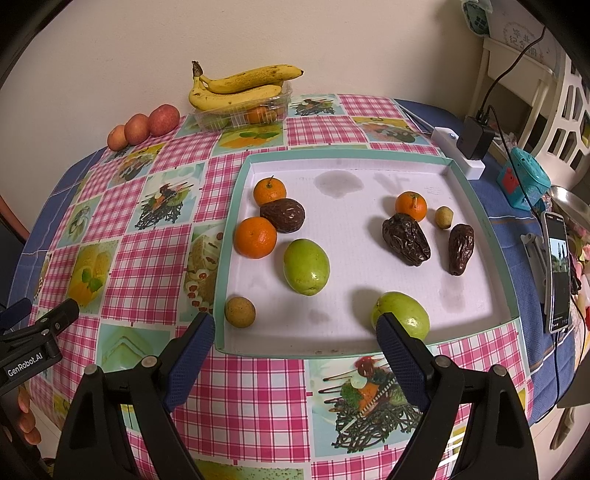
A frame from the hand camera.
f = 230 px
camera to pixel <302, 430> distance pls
About 0.140 meters.

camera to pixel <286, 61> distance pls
About 0.365 meters.

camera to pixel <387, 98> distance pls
About 0.413 meters.

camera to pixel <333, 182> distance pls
About 0.266 meters.

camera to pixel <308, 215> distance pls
About 0.243 meters.

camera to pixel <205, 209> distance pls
About 0.265 meters.

